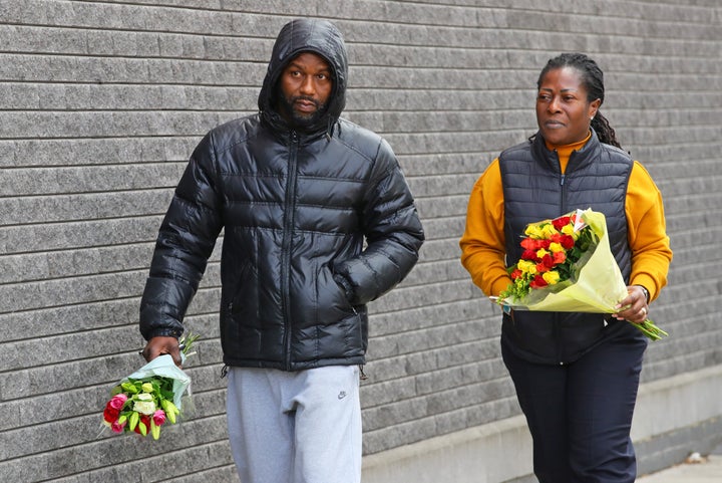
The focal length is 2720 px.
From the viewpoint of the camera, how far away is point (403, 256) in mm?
10187

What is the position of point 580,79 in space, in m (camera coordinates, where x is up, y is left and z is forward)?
(0.68, -0.92, 11.40)

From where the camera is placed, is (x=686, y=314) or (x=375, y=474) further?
(x=686, y=314)

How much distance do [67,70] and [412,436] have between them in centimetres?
427

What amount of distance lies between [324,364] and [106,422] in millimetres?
808

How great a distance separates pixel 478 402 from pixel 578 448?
14.3 ft

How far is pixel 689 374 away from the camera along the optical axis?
62.1 ft

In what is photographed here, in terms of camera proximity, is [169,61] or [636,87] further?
[636,87]

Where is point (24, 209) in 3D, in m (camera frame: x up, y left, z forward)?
(0.13, 1.33, 10.77)

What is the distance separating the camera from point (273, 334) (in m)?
9.75

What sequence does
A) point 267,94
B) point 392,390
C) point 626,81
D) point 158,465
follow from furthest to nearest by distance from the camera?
point 626,81 > point 392,390 > point 158,465 > point 267,94

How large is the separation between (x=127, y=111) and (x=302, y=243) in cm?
206

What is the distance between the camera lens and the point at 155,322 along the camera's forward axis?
9687 mm

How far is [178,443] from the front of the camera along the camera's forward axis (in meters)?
12.2

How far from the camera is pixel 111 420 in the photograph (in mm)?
9539

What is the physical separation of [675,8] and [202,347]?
738 centimetres

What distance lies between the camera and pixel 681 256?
1884cm

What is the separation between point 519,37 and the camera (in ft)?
53.2

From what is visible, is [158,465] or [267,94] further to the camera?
[158,465]

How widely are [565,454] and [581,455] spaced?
316 millimetres

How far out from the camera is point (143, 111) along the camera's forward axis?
38.6ft

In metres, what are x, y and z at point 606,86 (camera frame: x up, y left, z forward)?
(1.00, -1.58, 17.58)

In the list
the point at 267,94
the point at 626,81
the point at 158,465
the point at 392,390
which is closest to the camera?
the point at 267,94
